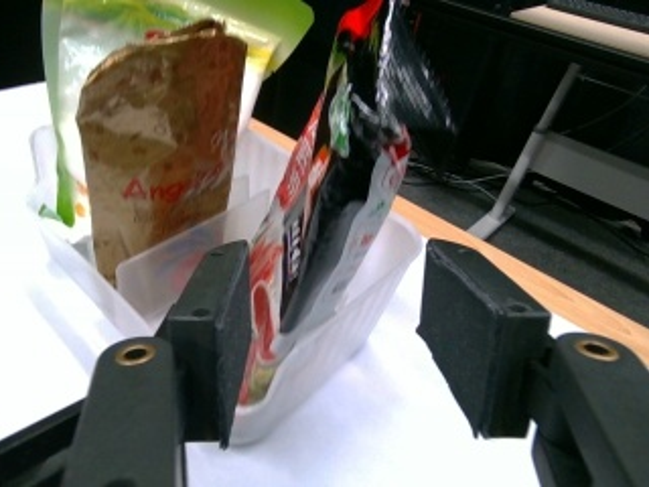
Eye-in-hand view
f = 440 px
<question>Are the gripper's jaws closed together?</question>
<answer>No, there is a wide gap between the jaws.</answer>
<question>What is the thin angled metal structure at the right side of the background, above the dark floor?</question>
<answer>A table or desk leg</answer>
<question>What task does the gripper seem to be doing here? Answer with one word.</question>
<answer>Grasping</answer>
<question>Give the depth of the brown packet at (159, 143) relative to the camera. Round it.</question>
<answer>Maybe 8 inches.</answer>
